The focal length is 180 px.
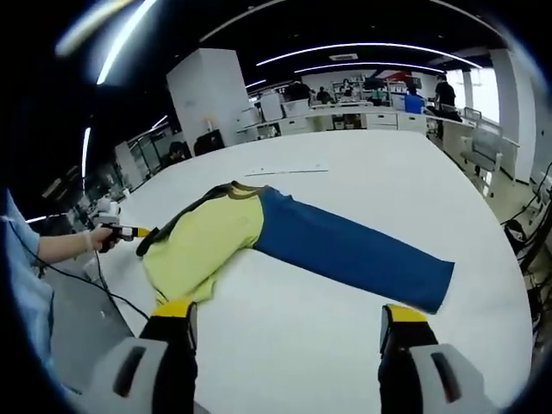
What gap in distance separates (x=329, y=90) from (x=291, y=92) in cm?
227.4

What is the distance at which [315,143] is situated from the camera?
765 mm

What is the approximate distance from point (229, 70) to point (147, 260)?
3425 millimetres

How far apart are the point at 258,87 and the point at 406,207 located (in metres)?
6.140

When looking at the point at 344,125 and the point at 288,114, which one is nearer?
the point at 288,114

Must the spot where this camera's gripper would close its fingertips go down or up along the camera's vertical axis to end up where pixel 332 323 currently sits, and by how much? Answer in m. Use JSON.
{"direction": "down", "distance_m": 0.059}

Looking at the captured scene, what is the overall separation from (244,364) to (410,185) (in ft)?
1.478

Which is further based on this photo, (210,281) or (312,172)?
(312,172)

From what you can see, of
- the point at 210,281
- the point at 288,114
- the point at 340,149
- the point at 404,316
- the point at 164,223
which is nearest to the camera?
the point at 404,316

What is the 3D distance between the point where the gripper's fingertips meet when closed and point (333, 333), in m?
0.085

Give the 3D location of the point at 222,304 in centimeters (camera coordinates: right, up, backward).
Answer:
(-8.6, -11.8, -22.1)

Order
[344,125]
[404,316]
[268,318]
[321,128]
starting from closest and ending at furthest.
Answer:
[404,316] < [268,318] < [321,128] < [344,125]

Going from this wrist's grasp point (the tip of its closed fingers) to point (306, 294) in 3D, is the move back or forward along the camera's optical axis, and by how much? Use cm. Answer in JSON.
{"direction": "forward", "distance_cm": 8.4}

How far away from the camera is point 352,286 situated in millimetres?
204

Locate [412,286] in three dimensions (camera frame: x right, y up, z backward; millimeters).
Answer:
(155, -82, -172)

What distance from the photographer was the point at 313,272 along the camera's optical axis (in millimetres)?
238

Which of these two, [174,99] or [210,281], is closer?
[210,281]

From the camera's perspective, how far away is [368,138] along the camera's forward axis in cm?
69.8

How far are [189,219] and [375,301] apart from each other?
17.33 inches

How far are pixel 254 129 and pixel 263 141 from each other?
7.037ft

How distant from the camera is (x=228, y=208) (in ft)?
1.425

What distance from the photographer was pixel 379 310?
0.546 feet

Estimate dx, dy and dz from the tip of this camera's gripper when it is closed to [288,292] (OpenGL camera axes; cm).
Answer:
(-0.7, -3.8, -9.2)

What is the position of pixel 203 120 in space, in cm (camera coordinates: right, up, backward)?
(-134.0, 161.8, -243.3)

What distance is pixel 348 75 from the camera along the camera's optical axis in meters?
4.242

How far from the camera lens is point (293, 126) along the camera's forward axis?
216.7 centimetres

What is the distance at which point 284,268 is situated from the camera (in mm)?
254
